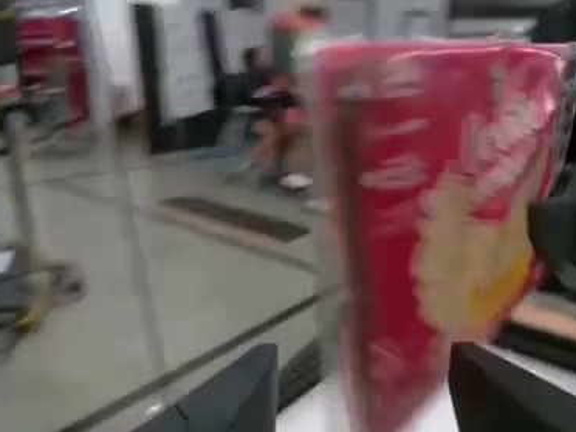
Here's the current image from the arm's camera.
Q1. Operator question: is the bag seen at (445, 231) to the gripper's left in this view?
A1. No.

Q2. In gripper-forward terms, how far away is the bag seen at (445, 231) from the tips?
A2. 45 millimeters from the fingertips.

